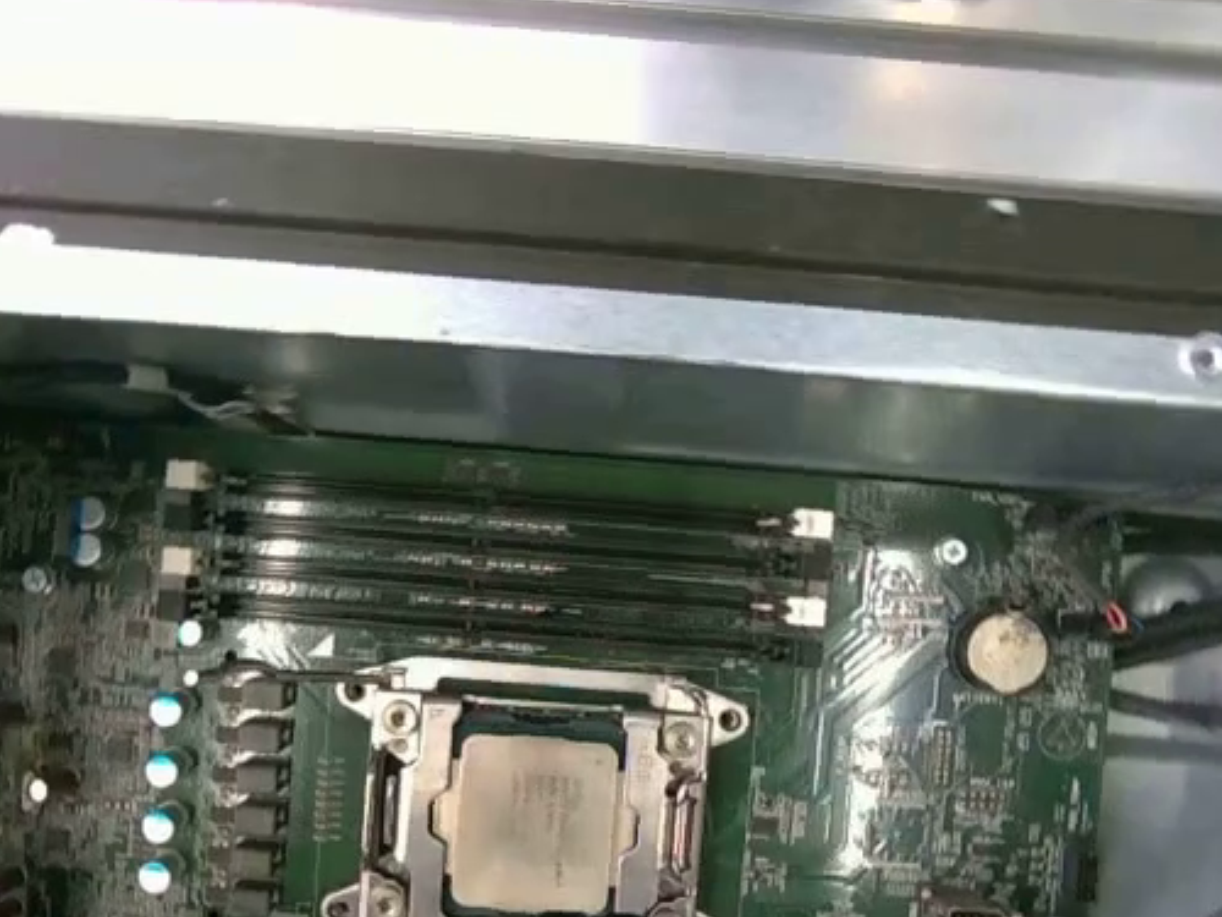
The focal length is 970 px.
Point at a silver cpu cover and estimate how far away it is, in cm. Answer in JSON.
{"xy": [534, 791], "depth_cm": 23.5}
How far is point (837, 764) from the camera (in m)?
0.243
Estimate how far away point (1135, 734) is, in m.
0.258
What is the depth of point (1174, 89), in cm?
26.1
